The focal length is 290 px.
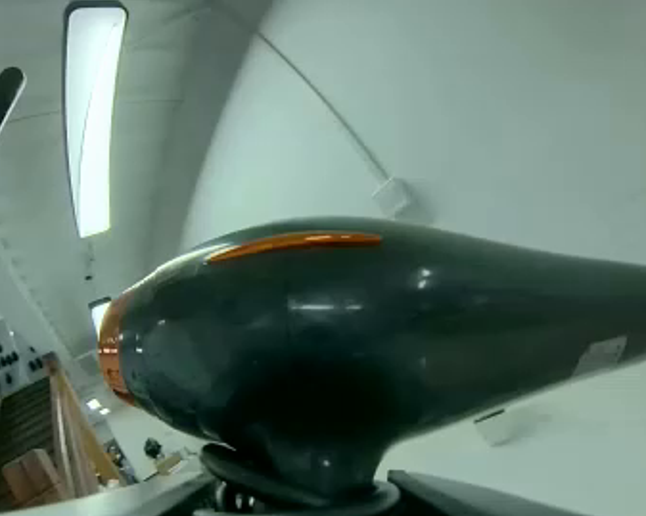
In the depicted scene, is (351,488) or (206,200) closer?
(351,488)

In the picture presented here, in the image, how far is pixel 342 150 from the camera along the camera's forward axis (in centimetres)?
91.2

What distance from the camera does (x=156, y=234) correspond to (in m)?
1.951

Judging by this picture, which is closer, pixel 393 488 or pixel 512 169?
pixel 393 488

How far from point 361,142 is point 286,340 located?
34.90 inches

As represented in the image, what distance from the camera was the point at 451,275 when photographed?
0.078m

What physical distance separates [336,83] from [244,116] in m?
0.436

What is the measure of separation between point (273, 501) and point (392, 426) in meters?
0.044

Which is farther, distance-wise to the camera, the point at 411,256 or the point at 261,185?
the point at 261,185

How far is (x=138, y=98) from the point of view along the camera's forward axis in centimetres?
130.7

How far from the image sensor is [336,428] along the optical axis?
2.91 inches

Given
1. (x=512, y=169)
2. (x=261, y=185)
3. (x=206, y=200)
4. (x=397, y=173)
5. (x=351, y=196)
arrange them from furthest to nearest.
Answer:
(x=206, y=200), (x=261, y=185), (x=351, y=196), (x=397, y=173), (x=512, y=169)

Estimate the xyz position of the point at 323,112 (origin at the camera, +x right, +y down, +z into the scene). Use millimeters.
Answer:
(4, -467, 916)

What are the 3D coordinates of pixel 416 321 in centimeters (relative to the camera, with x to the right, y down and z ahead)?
(2.5, 1.6, 7.2)

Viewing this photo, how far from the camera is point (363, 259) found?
7.9 centimetres

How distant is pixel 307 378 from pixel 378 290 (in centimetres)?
3.0

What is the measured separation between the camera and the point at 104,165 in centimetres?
109.3

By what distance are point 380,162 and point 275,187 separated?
17.41 inches

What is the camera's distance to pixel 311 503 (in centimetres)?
6.7

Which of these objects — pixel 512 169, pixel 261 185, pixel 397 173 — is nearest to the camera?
pixel 512 169

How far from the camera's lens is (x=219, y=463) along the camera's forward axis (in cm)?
7.4

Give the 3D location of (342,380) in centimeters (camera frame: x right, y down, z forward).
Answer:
(0.5, 3.2, 7.2)

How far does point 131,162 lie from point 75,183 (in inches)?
23.61
